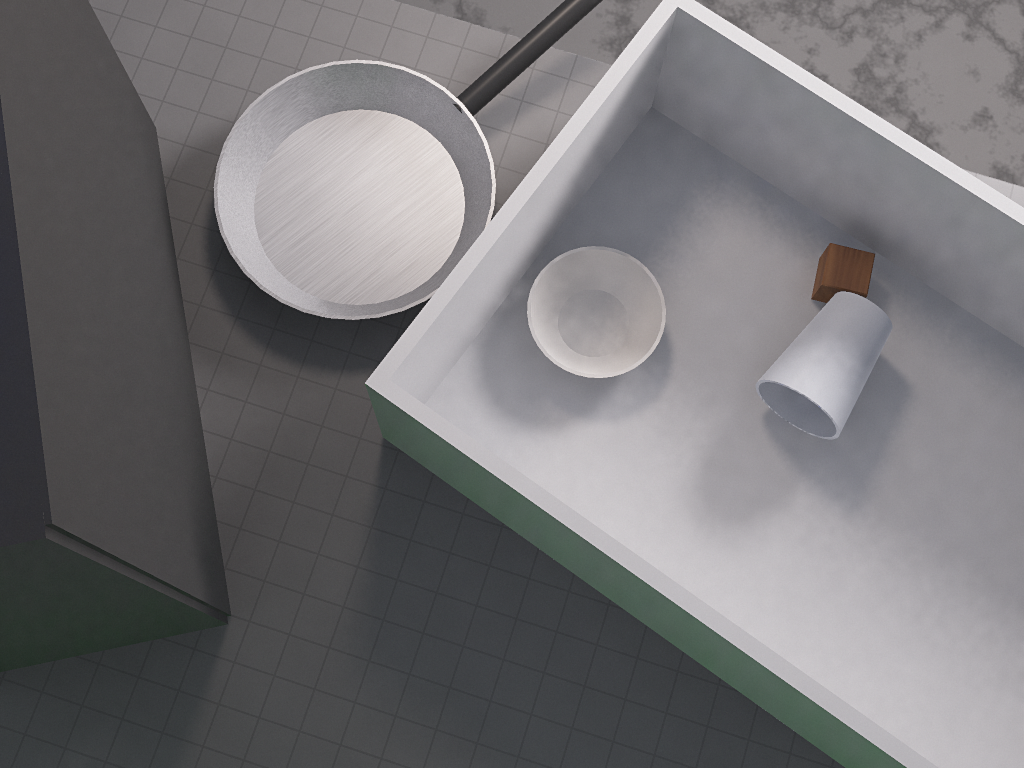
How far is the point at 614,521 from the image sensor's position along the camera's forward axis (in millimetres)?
1086

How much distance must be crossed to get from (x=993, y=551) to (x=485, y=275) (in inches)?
18.93

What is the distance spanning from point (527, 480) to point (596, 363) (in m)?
0.216

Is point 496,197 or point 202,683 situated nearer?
point 202,683

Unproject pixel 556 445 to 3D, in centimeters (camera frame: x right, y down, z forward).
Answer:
(3.7, 5.2, 110.2)

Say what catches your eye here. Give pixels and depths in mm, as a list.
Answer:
- bowl [596,312]: 1130 mm
- block [842,272]: 1106 mm

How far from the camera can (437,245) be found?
3.762 feet

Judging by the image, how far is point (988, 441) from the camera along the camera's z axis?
1110 mm

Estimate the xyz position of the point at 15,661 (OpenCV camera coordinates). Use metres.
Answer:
(-0.381, 0.213, 1.005)

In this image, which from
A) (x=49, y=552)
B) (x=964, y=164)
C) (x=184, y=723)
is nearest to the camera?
(x=49, y=552)

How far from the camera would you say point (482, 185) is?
113.3 centimetres

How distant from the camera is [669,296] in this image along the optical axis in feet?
3.738

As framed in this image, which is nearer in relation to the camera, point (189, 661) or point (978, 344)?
point (189, 661)

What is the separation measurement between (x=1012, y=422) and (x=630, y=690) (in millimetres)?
399

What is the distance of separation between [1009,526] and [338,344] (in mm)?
585

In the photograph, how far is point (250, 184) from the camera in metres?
1.151

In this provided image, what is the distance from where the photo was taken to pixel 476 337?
112.6 centimetres

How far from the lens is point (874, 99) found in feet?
6.520
